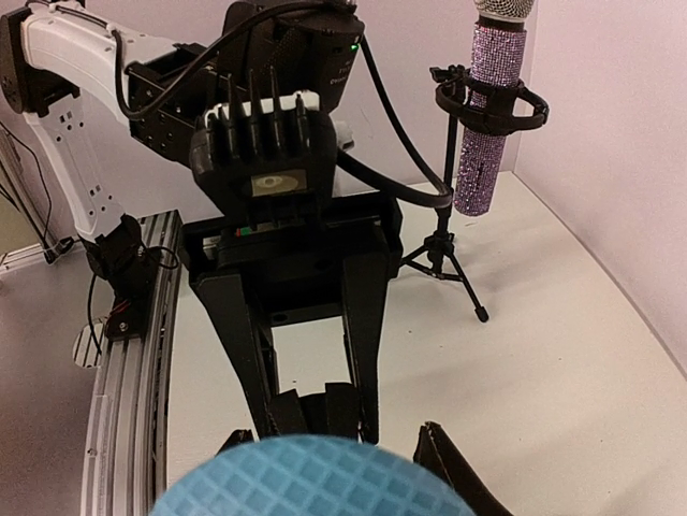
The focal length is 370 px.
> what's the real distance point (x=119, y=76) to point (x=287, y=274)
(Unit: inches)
7.4 inches
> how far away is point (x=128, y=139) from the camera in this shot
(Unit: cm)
57.0 centimeters
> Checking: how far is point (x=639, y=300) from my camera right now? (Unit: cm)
47.0 centimeters
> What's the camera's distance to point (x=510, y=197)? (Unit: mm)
687 millimeters
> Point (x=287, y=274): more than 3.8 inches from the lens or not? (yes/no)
yes
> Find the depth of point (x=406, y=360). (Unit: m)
0.448 meters
